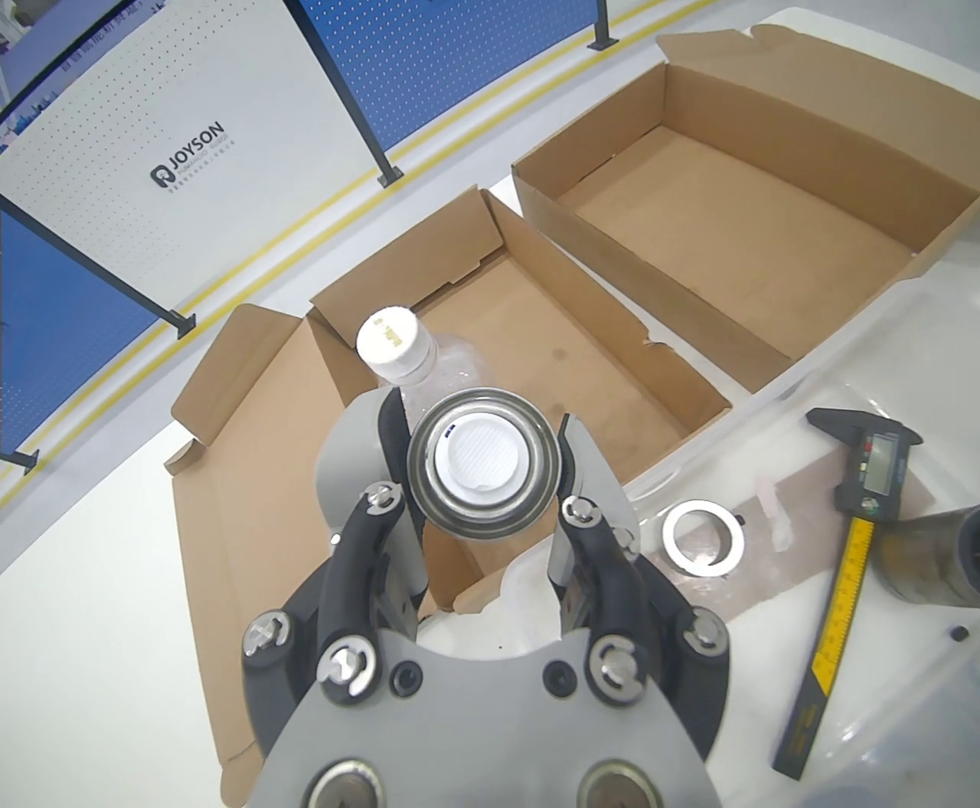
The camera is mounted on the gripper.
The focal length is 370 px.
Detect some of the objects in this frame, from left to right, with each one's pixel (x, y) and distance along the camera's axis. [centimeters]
cardboard box: [259, 406]; 37.5 cm
silver metal ring: [358, 644]; 6.2 cm
clear plastic bottle: [426, 367]; 17.5 cm
silver metal ring: [724, 565]; 22.7 cm
cardboard box: [753, 194]; 34.1 cm

